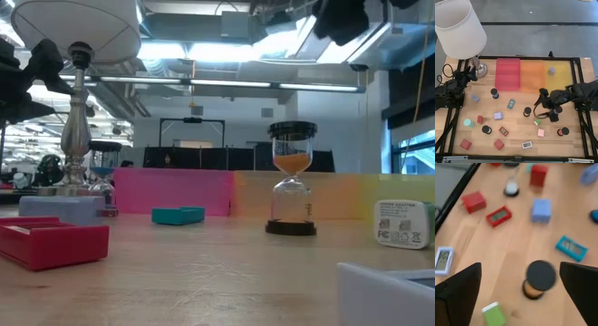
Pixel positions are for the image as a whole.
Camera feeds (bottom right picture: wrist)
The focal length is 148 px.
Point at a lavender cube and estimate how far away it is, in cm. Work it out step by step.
Location: (541, 209)
Opposite edges: (540, 222), (541, 199)
Size in pixels = √((541 − 540)² + (222 − 199)²) = 23 px
Real size ≈ 6.2 cm
Depth = focal length × real size ÷ size in pixels = 148 × 6.2 ÷ 23 = 39.9 cm
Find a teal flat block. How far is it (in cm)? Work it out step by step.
Location: (571, 247)
Opposite edges: (559, 241), (584, 256)
Size in pixels = √((584 − 559)² + (256 − 241)²) = 29 px
Real size ≈ 6.3 cm
Depth = focal length × real size ÷ size in pixels = 148 × 6.3 ÷ 29 = 32.2 cm
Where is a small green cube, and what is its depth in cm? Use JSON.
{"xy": [493, 312], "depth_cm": 25.5}
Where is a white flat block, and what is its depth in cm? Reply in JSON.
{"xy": [442, 260], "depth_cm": 32.5}
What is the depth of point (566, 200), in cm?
42.2
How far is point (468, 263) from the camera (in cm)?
33.4
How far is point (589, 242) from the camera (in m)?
0.353
